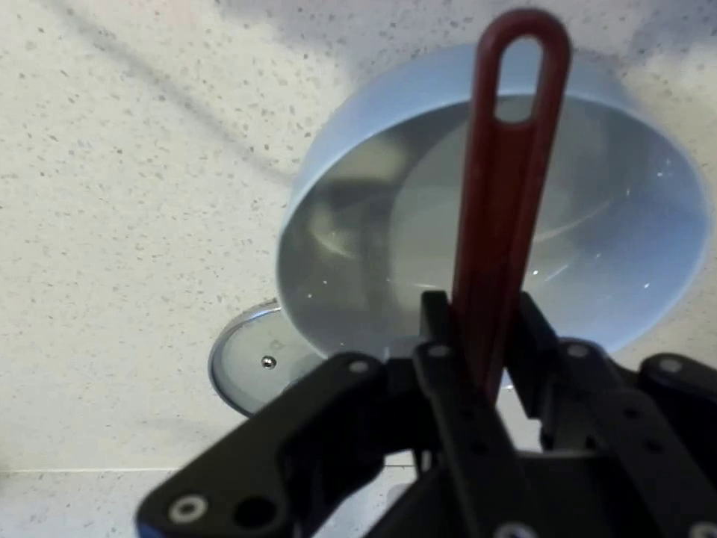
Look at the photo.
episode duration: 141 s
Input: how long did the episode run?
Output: The episode ran for 141 s.
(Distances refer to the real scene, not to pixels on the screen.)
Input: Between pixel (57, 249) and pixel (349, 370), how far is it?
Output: 25.1 cm.
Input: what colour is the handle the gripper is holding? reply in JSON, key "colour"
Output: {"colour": "dark red"}
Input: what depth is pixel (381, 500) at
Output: 50.2 cm.
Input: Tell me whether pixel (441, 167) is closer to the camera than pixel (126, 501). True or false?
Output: True.
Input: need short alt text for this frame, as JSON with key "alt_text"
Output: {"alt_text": "Black robot gripper holding a utensil by its handle above an empty pot on a speckled countertop"}
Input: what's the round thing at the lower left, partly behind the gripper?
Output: It looks like a clear lid with a metal rim.
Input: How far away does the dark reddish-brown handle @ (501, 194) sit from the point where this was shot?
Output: 13.4 cm.
